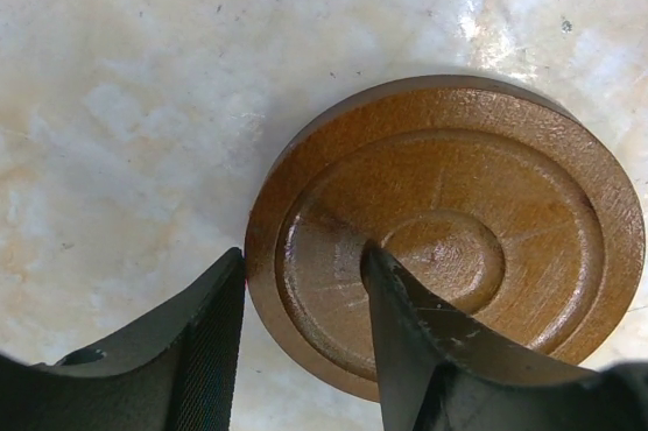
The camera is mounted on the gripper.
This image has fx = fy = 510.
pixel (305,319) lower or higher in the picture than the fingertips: Lower.
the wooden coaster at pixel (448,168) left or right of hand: Right.
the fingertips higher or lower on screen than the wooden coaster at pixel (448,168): Lower.
